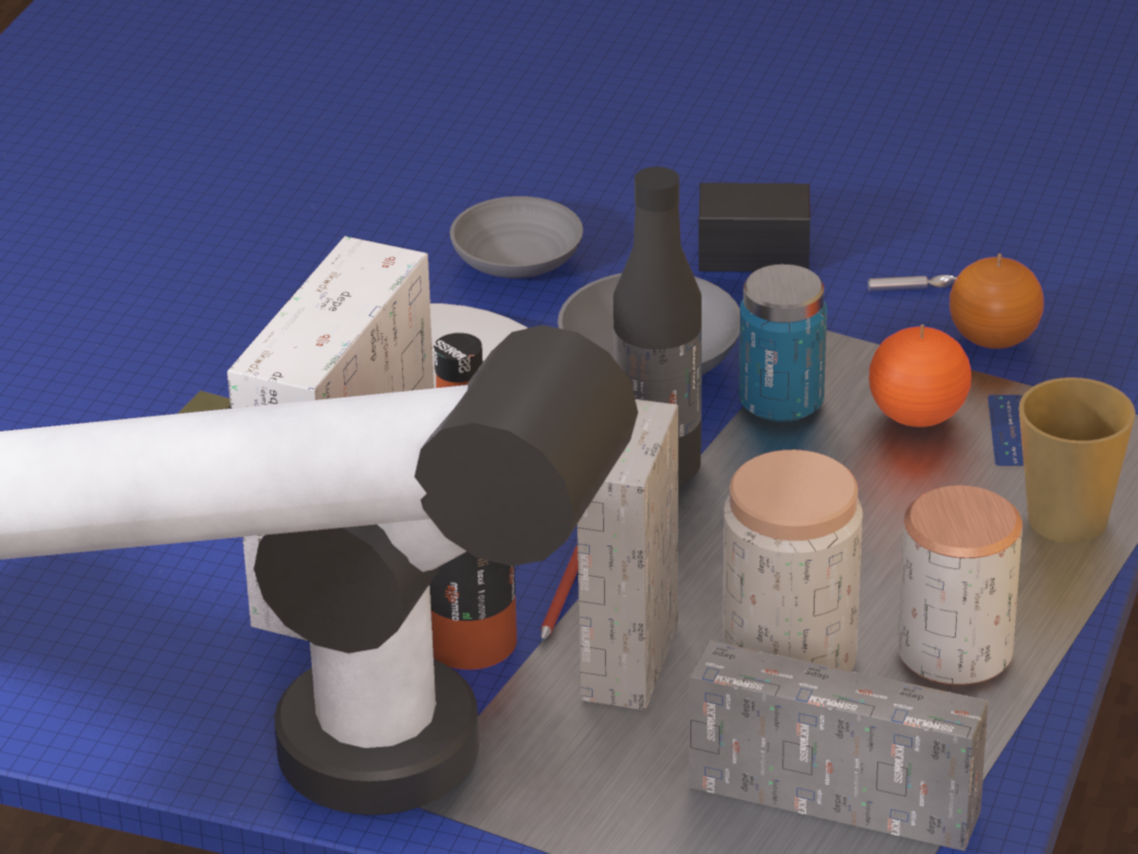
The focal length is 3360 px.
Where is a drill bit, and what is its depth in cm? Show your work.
Location: (909, 283)
Edge pixels: (868, 285), (954, 280)
Size in pixels = sqrt((954 - 868)^2 + (285 - 280)^2) = 86 px
True size: about 6.5 cm
Distance from the camera = focal length * true size / size in pixels = 3360 * 6.5 / 86 = 254.0 cm
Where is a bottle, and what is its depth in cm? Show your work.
Location: (662, 313)
Edge pixels: (614, 325), (701, 325)
Size in pixels = 701 - 614 = 87 px
True size: about 5.9 cm
Distance from the camera = focal length * true size / size in pixels = 3360 * 5.9 / 87 = 227.9 cm
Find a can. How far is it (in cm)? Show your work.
Location: (959, 584)
Edge pixels: (901, 581), (1017, 589)
Size in pixels = sqrt((1017 - 901)^2 + (589 - 581)^2) = 116 px
True size: about 7.2 cm
Distance from the camera = focal length * true size / size in pixels = 3360 * 7.2 / 116 = 208.6 cm
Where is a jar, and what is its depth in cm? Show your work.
Location: (782, 343)
Edge pixels: (781, 421), (784, 265)
Size in pixels = sqrt((784 - 781)^2 + (421 - 265)^2) = 156 px
True size: about 11.1 cm
Distance from the camera = focal length * true size / size in pixels = 3360 * 11.1 / 156 = 239.1 cm
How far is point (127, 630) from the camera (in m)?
2.21
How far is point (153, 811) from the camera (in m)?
2.07
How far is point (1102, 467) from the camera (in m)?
2.22
